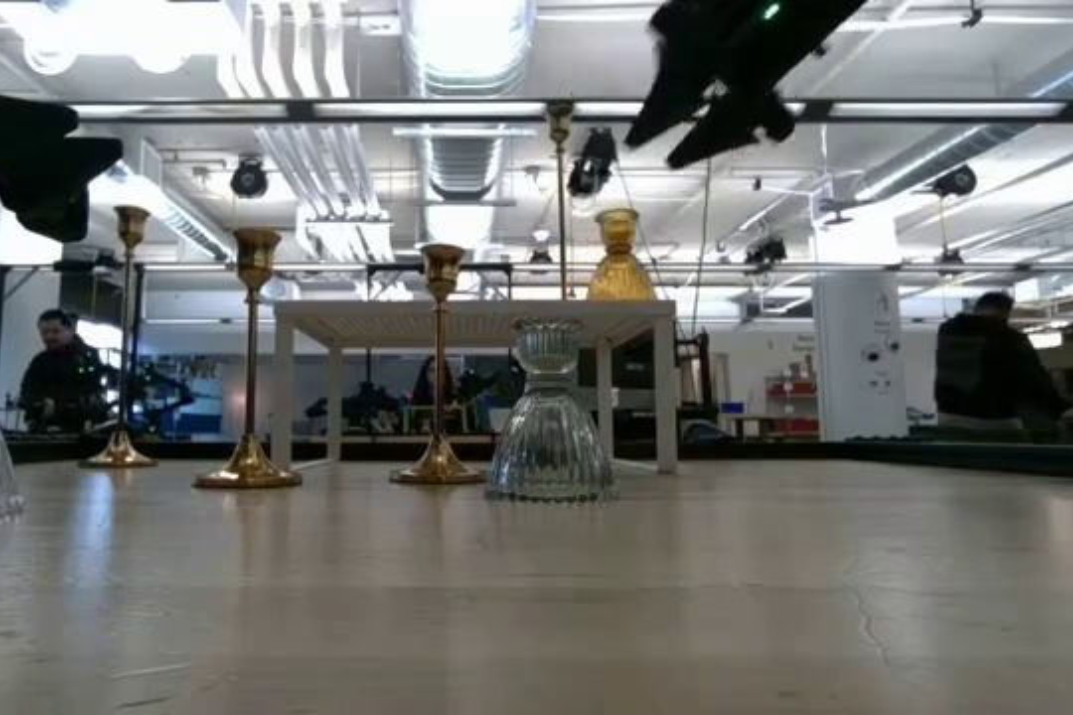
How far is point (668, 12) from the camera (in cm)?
46.1
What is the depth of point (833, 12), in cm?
46.2
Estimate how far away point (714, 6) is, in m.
0.504
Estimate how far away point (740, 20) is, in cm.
49.4
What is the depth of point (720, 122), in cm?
56.4
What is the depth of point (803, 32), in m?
0.465
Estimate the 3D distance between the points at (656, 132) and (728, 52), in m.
0.077
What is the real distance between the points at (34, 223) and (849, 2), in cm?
58.3
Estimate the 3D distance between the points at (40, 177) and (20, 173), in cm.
1.9
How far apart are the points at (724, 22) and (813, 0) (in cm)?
6.0
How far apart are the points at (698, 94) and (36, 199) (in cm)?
45.5
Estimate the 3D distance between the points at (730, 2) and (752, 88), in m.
0.072
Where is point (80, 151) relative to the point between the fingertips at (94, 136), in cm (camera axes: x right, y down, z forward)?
-2.1, 0.1, 2.4
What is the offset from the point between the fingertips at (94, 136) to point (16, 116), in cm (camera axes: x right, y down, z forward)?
-2.7, -0.1, -2.7
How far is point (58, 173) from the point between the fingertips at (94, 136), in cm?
4.8
